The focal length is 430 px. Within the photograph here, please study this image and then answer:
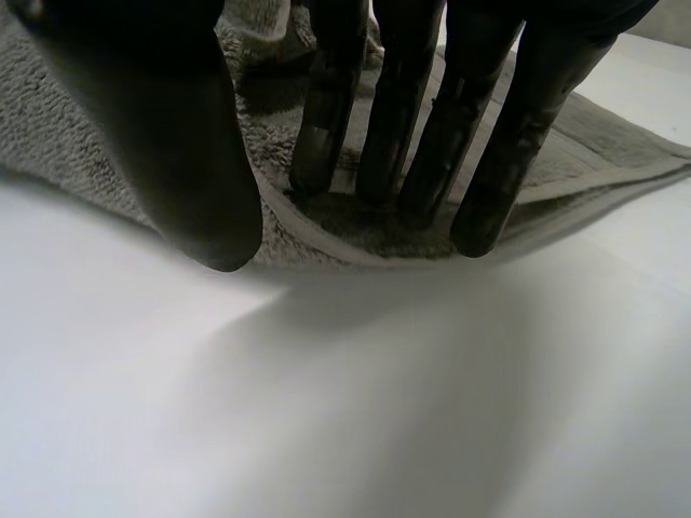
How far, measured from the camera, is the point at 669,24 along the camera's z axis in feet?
1.815

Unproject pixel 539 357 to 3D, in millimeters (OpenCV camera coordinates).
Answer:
(69, 36, 147)

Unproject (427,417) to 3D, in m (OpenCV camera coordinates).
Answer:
(0.026, 0.050, 0.132)

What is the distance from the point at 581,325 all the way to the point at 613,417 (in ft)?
0.113

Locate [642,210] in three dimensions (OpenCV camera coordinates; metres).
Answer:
(0.146, -0.022, 0.204)

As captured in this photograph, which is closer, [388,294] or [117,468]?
[117,468]

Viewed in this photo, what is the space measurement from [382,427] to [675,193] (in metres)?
0.201

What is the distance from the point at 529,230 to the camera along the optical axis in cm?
18.6

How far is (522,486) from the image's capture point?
120 millimetres

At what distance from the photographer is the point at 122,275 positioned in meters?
0.160

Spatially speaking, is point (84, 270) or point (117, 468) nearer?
point (117, 468)

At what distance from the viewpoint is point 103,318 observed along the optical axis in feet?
0.486

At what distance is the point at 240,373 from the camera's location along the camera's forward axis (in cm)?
13.8

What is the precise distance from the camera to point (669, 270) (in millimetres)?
179

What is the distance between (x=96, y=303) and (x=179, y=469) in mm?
69

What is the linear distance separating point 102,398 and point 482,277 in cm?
14.0

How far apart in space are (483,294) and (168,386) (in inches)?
4.57

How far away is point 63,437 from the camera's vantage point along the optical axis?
123 millimetres

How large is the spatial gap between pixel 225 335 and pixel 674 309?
0.171 m

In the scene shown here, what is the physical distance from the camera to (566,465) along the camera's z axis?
0.124m
